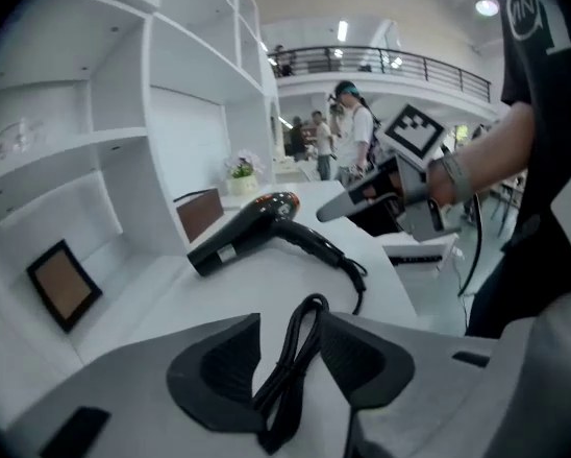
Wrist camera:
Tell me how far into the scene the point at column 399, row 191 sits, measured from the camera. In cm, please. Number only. 15.5
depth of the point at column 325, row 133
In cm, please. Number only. 299.2
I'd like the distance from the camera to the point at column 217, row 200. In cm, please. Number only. 49.3
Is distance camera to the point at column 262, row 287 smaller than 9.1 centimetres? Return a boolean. False
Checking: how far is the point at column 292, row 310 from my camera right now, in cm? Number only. 17.4
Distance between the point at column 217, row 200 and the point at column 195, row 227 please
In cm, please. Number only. 14.2
